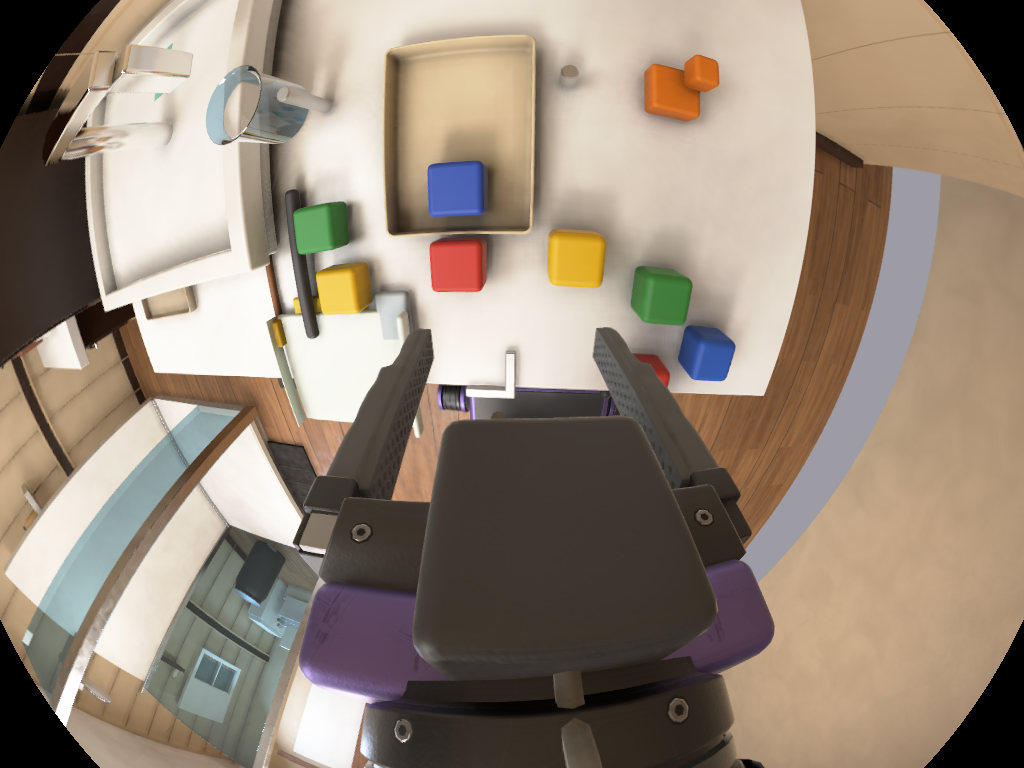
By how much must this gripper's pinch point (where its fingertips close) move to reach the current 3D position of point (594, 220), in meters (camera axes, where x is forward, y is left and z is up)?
(0.133, -0.080, 0.140)

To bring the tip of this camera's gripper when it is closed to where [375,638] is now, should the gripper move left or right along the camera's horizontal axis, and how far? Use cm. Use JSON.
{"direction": "left", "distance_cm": 2.2}

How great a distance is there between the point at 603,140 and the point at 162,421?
325.5cm

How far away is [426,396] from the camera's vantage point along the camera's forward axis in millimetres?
1479

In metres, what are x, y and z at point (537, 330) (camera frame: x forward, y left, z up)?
(0.364, -0.028, 0.058)

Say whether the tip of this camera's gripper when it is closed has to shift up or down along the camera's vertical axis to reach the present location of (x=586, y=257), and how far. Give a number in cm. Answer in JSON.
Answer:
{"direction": "up", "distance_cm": 8.8}

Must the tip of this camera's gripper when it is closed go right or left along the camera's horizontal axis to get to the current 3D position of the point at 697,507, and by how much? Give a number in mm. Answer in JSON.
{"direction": "right", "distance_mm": 37}

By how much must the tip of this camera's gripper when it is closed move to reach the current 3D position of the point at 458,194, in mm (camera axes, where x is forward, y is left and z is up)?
(89, 47, 141)

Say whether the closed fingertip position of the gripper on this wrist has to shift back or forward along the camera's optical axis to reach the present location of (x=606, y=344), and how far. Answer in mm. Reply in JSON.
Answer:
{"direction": "back", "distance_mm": 19}

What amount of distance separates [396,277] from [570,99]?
25.8 centimetres

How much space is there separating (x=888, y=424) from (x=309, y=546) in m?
2.96

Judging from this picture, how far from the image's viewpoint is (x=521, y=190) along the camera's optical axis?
0.944 ft

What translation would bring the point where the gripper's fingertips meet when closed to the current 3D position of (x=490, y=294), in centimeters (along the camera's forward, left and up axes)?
(17.9, 2.4, 7.3)

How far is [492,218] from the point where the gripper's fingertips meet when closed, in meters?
0.20

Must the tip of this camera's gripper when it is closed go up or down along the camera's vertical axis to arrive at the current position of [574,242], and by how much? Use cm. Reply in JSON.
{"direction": "up", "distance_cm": 9.9}

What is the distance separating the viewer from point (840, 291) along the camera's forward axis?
105.8 cm

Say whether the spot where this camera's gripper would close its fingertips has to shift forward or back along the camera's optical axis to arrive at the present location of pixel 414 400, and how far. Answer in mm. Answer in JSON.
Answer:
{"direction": "back", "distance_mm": 40}

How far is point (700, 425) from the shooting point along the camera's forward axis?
1.49 metres

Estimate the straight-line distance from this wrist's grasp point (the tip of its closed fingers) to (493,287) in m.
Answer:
0.19

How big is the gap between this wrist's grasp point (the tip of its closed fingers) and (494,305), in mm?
196
